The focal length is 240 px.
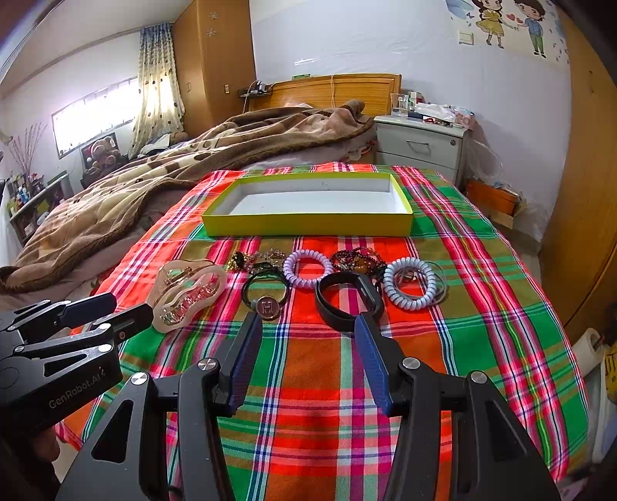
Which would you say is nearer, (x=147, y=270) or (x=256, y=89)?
(x=147, y=270)

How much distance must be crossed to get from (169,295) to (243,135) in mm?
1148

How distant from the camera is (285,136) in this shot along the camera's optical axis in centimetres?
78.1

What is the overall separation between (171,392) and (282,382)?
10.4 centimetres

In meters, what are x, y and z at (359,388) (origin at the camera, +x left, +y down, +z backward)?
(-0.037, 0.090, -0.145)

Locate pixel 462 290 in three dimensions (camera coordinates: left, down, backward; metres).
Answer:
(-0.160, 0.033, -0.206)

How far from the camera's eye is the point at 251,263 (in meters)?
0.26

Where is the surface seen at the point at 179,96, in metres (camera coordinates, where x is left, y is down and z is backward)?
(1.388, -1.763, -1.862)

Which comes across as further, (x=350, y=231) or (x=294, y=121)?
(x=294, y=121)

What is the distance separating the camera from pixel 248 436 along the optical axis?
0.398 ft

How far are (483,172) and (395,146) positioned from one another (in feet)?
1.67

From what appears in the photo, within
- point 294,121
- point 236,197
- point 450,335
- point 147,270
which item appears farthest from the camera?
point 294,121

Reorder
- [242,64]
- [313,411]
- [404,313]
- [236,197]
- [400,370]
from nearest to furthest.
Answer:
[400,370], [313,411], [404,313], [236,197], [242,64]

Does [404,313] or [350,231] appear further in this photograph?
[350,231]

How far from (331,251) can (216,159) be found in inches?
22.82

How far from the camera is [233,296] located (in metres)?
0.23

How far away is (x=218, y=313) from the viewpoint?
0.688 ft

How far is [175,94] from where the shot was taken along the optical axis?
1822mm

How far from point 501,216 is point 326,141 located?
3.004 ft

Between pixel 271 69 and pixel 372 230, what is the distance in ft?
7.26

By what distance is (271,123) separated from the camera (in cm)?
132.0

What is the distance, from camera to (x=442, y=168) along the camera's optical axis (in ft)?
2.68

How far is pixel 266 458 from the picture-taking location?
0.11m
